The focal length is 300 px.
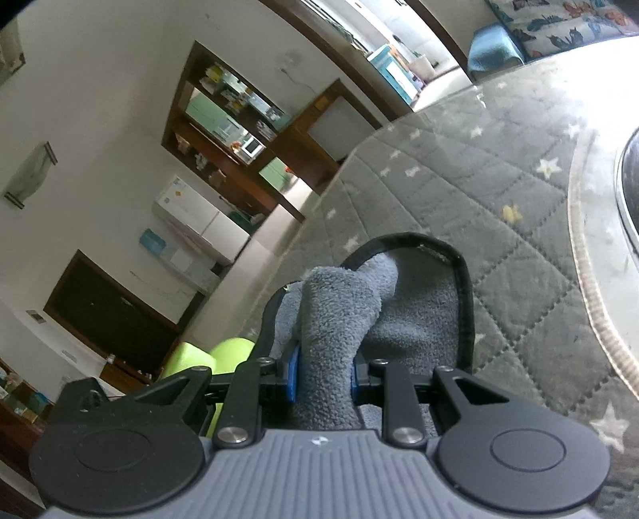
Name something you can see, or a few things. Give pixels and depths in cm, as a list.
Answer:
- grey cloth (340, 315): 12.2 cm

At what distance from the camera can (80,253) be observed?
3.042 m

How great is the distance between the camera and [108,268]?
322.4 centimetres

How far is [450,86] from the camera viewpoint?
2311 millimetres

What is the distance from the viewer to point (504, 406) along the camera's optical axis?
0.197 feet

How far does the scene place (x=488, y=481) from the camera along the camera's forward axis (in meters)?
0.038

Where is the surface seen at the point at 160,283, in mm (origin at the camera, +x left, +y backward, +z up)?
(2199, -3634, -80)

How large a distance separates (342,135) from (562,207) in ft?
8.268

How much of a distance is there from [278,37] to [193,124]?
80.24 inches

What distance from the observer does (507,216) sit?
0.179 meters

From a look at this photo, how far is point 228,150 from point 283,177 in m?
0.844

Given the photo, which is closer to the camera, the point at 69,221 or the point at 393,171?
the point at 393,171

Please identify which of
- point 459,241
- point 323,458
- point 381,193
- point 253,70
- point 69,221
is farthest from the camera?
point 69,221

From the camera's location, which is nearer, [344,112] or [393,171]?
[393,171]

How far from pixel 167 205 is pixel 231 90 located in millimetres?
1664

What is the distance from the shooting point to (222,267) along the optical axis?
385.6cm

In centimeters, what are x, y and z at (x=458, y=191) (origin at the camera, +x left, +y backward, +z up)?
(-12.4, -24.3, 7.9)

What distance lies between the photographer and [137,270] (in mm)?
3457
